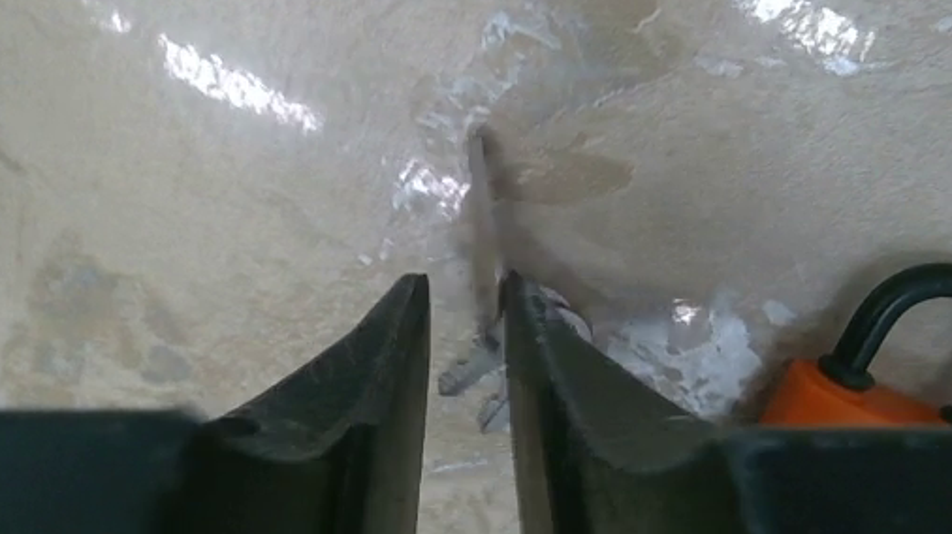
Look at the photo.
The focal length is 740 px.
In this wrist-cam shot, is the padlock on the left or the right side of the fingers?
Right
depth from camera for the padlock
0.144 m
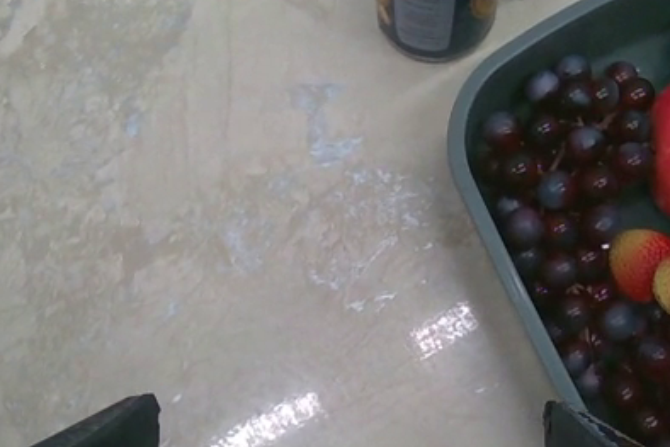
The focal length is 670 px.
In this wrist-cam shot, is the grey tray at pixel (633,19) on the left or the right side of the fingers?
Right
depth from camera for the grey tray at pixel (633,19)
0.362 m
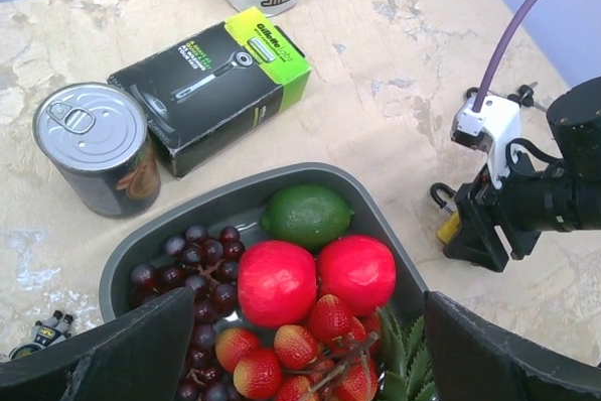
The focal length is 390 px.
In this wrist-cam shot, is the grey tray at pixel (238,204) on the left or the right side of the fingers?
Left
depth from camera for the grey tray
0.375 m
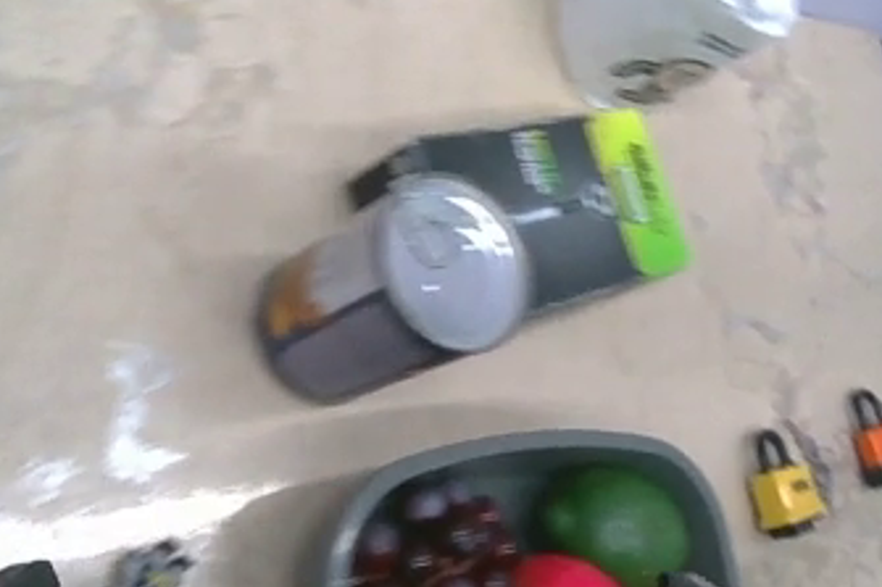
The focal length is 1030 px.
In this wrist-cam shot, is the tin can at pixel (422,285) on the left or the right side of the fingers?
Right
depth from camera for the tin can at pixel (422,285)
0.399 m
